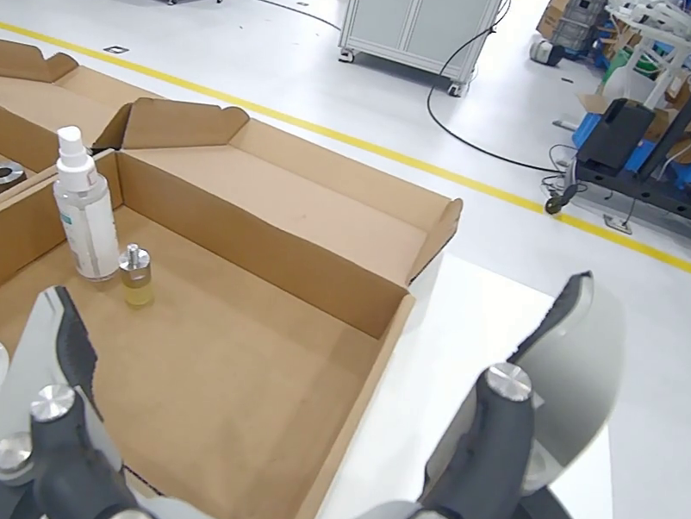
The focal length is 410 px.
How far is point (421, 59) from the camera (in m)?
2.552
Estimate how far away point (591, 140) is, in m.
1.731
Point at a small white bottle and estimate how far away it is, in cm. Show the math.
Location: (82, 192)
Edges: (59, 209), (110, 197)
Size in the image = √((110 - 59)² + (209 - 197)²) = 52 px
Actual size ≈ 4.0 cm
Distance = focal length × actual size / size in the image = 410 × 4.0 / 52 = 31.5 cm
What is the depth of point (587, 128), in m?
2.176
